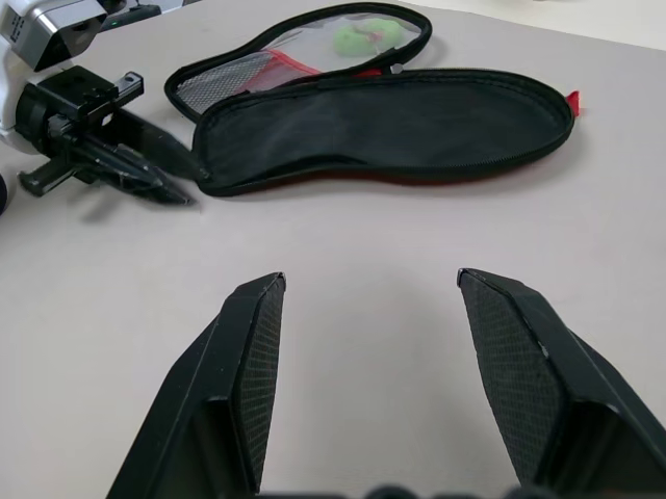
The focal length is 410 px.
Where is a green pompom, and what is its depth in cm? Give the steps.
Position in the image: (368, 38)
Edges: (334, 40), (403, 35)
Size in the image = sqrt((403 - 334)^2 + (40 - 35)^2) = 69 px
Physical size: about 7.3 cm
Depth = focal length * physical size / size in the image = 410 * 7.3 / 69 = 43.4 cm
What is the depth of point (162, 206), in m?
0.282
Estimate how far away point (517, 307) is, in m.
0.075
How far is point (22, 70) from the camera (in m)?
0.246
